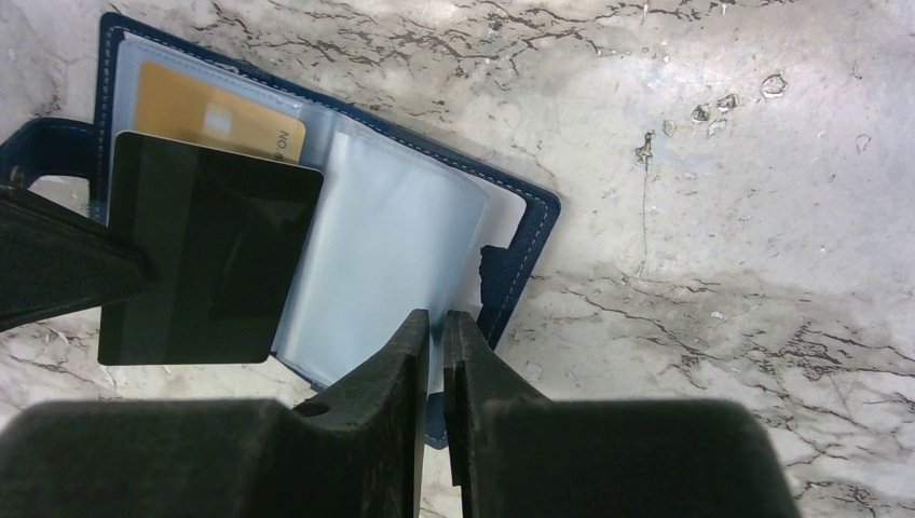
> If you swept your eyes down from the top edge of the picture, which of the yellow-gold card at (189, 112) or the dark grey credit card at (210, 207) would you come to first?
the yellow-gold card
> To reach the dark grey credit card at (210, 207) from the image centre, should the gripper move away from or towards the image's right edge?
away from
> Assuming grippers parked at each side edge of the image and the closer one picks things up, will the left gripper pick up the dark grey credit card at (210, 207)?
yes
